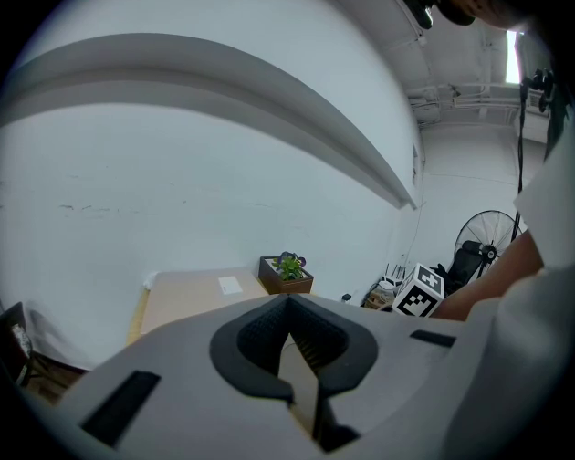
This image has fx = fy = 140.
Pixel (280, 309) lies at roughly 93 millimeters from the camera.
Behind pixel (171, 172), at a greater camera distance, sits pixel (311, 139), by 239 millimeters.
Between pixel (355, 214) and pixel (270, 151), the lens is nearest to pixel (270, 151).
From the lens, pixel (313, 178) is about 620 millimeters away.
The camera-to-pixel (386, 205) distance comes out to 1201 millimeters.
